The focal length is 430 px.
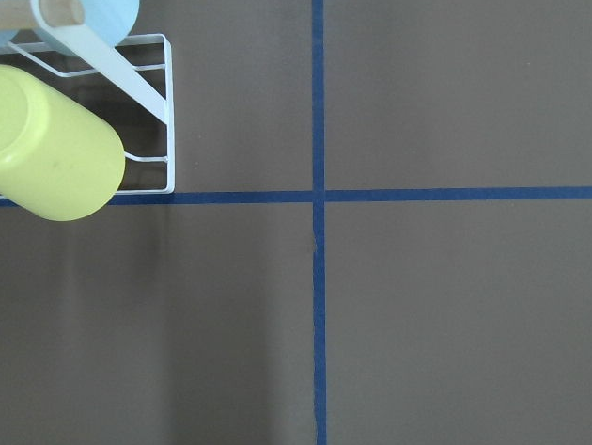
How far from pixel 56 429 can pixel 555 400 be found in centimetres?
40.7

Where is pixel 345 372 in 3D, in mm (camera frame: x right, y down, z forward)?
(40, 121, 353)

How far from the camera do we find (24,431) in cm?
36.2

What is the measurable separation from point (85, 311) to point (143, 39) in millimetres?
233

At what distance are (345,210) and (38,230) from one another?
26.0 centimetres

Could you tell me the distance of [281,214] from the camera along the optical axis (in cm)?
36.0

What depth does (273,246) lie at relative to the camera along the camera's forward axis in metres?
0.359

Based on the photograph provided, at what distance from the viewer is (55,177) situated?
0.772 ft

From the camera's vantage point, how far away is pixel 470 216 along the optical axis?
0.352 meters

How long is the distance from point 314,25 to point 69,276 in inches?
11.60

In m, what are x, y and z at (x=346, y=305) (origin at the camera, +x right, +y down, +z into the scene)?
(0.041, 0.068, 0.355)

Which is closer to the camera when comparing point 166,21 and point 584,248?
point 584,248

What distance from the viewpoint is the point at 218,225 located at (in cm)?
36.2

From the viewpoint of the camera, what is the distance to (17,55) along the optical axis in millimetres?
372

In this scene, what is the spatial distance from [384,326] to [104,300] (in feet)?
0.764

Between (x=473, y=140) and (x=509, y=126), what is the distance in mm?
32

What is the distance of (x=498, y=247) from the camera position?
0.351 metres

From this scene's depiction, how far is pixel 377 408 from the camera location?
35.0cm

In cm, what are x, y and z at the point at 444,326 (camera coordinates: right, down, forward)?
(11.9, 8.4, 35.0)
